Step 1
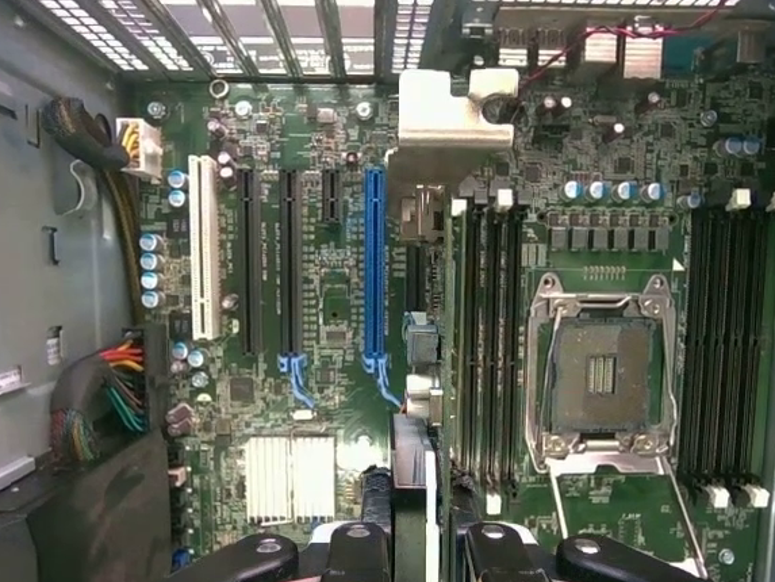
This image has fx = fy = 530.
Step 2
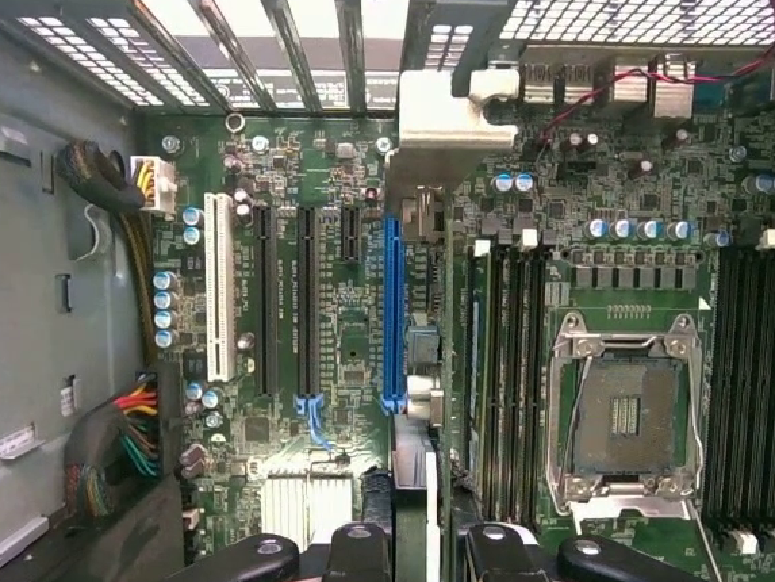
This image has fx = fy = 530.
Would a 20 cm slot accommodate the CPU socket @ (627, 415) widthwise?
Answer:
yes
